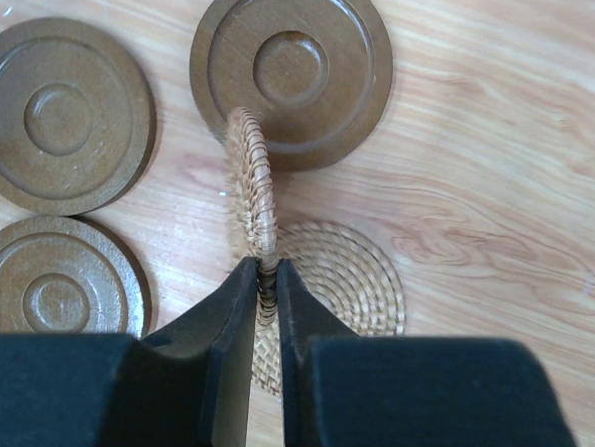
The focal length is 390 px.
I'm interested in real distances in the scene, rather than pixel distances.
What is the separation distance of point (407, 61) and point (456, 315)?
147 millimetres

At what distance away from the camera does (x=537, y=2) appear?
8.38 inches

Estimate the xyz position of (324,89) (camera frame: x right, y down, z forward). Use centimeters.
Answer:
(1.4, -7.3, 21.1)

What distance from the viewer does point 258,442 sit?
9.50 inches

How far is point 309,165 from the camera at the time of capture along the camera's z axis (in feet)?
0.706

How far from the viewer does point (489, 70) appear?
0.217m

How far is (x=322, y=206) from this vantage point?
0.226m

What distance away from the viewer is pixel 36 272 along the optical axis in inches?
9.12

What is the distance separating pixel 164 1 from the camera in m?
0.215

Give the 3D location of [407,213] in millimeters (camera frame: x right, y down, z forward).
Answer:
(63, -6, 225)

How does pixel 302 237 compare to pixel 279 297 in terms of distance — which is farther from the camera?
pixel 302 237

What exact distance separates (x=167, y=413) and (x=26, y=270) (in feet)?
0.795

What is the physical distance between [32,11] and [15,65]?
0.034 metres

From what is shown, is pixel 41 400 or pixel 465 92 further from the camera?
pixel 465 92

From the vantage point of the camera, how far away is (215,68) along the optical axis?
0.211 metres

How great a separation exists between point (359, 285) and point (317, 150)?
8.1cm

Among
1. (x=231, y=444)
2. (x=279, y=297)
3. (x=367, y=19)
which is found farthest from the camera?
(x=367, y=19)

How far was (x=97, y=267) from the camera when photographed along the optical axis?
229mm

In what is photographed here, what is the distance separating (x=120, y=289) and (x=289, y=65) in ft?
0.533

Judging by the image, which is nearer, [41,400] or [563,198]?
[41,400]

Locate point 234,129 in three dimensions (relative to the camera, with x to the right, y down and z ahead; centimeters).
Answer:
(-2.9, -4.3, 17.9)

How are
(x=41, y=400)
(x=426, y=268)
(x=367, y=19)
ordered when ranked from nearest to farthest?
(x=41, y=400)
(x=367, y=19)
(x=426, y=268)

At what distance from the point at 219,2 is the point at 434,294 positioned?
0.663 ft
